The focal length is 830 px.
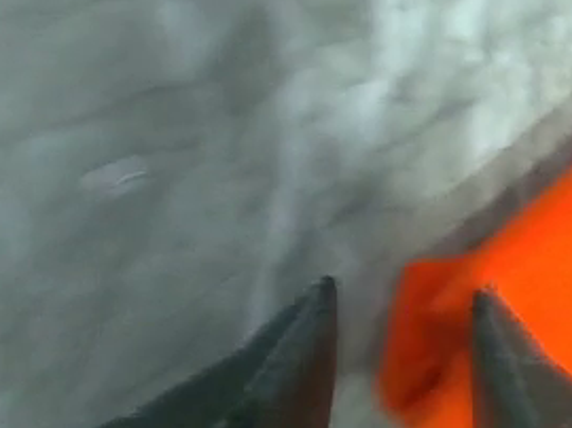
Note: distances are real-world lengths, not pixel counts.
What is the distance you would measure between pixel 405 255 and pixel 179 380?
0.166ft

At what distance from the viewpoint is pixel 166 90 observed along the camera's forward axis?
5.92 inches

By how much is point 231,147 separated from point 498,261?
5.9cm

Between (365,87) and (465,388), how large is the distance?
2.54 inches

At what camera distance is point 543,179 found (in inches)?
7.03

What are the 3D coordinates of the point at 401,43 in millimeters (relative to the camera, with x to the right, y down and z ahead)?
(23, -34, 162)

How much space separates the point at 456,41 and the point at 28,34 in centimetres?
7.9

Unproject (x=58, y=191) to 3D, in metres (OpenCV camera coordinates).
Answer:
(-0.037, -0.004, 0.148)

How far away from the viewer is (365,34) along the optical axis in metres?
0.160

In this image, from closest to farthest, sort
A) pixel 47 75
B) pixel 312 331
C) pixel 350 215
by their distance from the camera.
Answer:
pixel 312 331, pixel 47 75, pixel 350 215

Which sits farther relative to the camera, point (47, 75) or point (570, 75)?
point (570, 75)

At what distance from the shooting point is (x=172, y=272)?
156 millimetres

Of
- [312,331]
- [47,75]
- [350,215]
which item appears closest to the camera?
[312,331]

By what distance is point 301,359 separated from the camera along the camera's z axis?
0.353 feet

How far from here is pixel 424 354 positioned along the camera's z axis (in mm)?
169

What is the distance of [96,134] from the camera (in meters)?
0.148

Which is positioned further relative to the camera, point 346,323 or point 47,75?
point 346,323

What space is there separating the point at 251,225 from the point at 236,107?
0.022 meters

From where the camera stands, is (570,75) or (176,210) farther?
(570,75)

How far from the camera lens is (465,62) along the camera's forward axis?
6.59 inches

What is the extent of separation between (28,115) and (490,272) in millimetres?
91

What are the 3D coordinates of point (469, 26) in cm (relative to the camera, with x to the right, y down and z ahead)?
(3.7, -3.9, 16.6)

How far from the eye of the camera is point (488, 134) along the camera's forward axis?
0.172 metres
